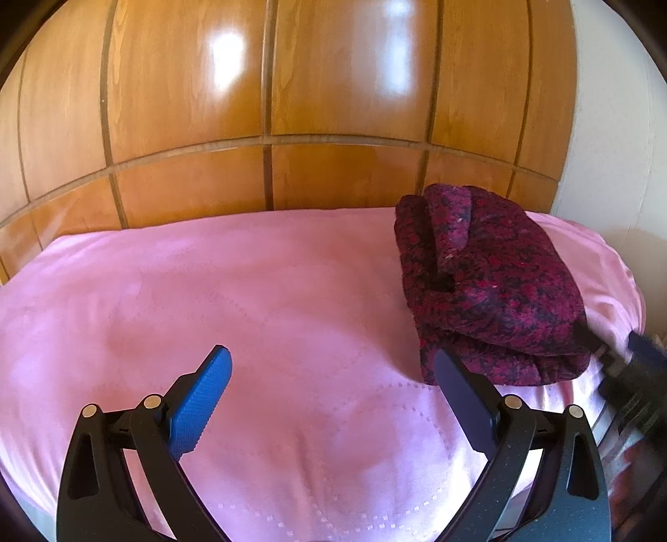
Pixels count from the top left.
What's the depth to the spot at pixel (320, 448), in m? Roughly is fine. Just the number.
0.16
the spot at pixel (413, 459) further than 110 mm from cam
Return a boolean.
true
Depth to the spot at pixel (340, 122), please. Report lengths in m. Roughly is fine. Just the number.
0.52
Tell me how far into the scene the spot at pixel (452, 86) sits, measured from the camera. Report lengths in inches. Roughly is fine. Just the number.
20
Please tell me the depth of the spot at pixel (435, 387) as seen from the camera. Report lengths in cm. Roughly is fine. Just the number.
20
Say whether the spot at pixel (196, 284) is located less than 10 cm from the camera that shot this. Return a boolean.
false
